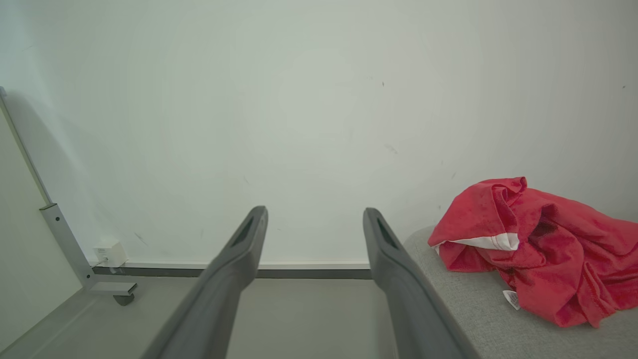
How much more distant from the viewpoint is the point at (77, 265) than the point at (525, 121)? -> ~0.211 meters
Using depth, how far is the point at (77, 265) from the point at (345, 63)? -> ~1.044 meters
Determine whether the point at (283, 179) is located at a distance greater than 2 meters from the camera. True or false? -> false
The point at (171, 182) closer than 2 meters to the lens? True or false? -> true
checking depth order, the point at (415, 188) or the point at (345, 63) nearer the camera? -> the point at (345, 63)
What is the distance between the camera and the point at (459, 122)? -> ~0.590 meters
